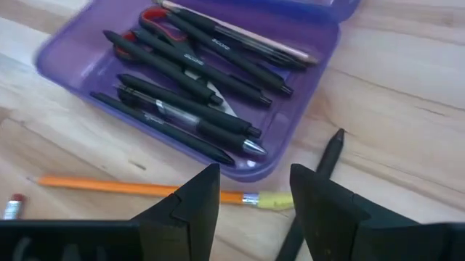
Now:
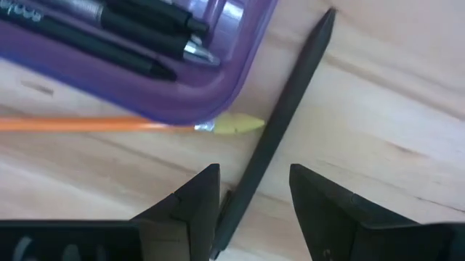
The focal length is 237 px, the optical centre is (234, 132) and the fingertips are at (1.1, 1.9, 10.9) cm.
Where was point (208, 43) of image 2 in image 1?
[259, 143]
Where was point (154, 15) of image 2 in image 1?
[229, 123]
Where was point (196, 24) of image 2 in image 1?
[253, 129]
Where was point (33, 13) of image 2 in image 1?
[158, 121]
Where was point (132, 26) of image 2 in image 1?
[215, 128]
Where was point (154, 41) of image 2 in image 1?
[225, 137]
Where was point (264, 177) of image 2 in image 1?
[297, 256]
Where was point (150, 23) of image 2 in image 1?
[226, 127]
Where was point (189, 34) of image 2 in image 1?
[248, 135]
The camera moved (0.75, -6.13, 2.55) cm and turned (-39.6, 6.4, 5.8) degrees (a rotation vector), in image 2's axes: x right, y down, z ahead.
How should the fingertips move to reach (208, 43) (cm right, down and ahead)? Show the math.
In image 1: (259, 143)
Lens distortion: small
With the camera's turn undone = (259, 143) rotated by (39.6, -6.4, -5.8) degrees = (225, -48)
Parallax in y = -48 − 43 = -91 px
Pixels from centre = -48 − 132 = -180 px
Depth = (focal length × move down − pixels from centre × move ahead) ÷ parallax = (237 × (-6.13) − (-180) × 2.55) ÷ (-91) = (-1452.81 − (-459)) ÷ (-91) = -993.81 ÷ (-91) = 10.9 cm
Right of the camera = (x − centre x) × depth ÷ focal length = (208 − 234) × 10.9 ÷ 237 = -1.2 cm
Down from the camera = (y − centre y) × depth ÷ focal length = (43 − 132) × 10.9 ÷ 237 = -4.1 cm
From the fingertips = (right, down, depth) − fingertips = (-1.2, -4.1, 10.9) − (1.1, 1.9, 10.9) = (-2.3, -6.0, 0.0) cm
Between the fingers? no
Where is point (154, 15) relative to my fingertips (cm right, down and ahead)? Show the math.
In image 1: (229, 123)
Lens distortion: small
With the camera's turn undone = (229, 123) rotated by (39.6, -6.4, -5.8) degrees = (183, -78)
Parallax in y = -78 − 15 = -93 px
Pixels from centre = -78 − 132 = -210 px
Depth = (focal length × move down − pixels from centre × move ahead) ÷ parallax = (237 × (-6.13) − (-210) × 2.55) ÷ (-93) = (-1452.81 − (-535.5)) ÷ (-93) = -917.31 ÷ (-93) = 9.9 cm
Right of the camera = (x − centre x) × depth ÷ focal length = (154 − 234) × 9.9 ÷ 237 = -3.3 cm
Down from the camera = (y − centre y) × depth ÷ focal length = (15 − 132) × 9.9 ÷ 237 = -4.9 cm
From the fingertips = (right, down, depth) − fingertips = (-3.3, -4.9, 9.9) − (1.1, 1.9, 10.9) = (-4.4, -6.8, -1.0) cm
Between the fingers? no
